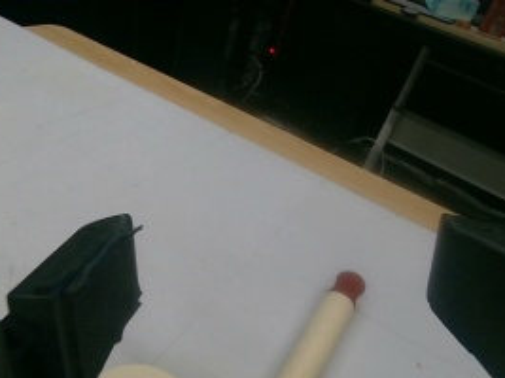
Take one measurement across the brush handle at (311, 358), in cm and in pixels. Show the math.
True size ≈ 1.9 cm
Edge pixels: (293, 349), (323, 365)
Apparent size = sqrt((323 - 293)^2 + (365 - 349)^2) = 34 px
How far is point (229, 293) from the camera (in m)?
0.278
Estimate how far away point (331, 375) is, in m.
0.247
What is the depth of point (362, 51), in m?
1.610
